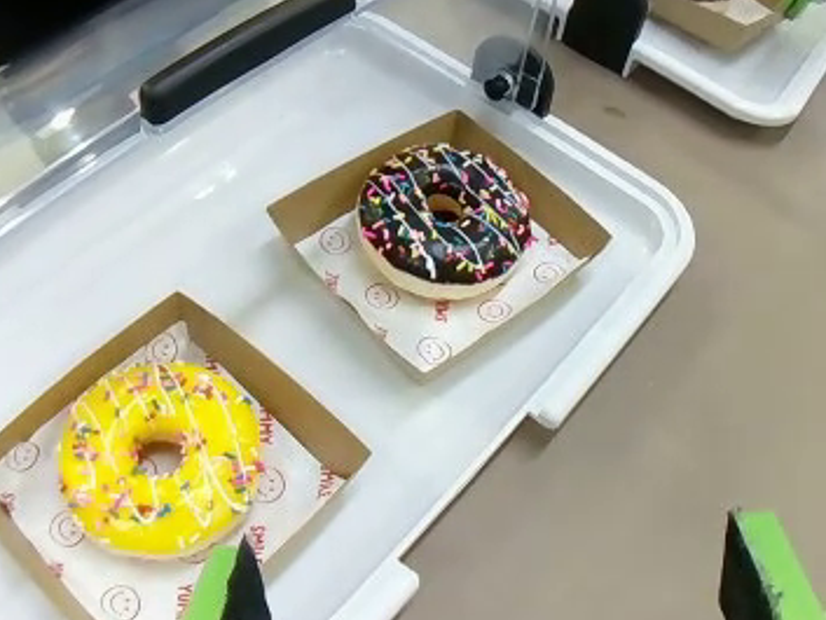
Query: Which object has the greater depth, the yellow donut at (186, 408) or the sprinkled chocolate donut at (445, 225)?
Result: The sprinkled chocolate donut is more distant.
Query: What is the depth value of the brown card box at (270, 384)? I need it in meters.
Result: It's 0.387m away.
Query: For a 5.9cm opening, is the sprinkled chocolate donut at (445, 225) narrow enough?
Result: no
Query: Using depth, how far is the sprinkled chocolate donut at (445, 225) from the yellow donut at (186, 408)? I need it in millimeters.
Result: Close to 164mm.
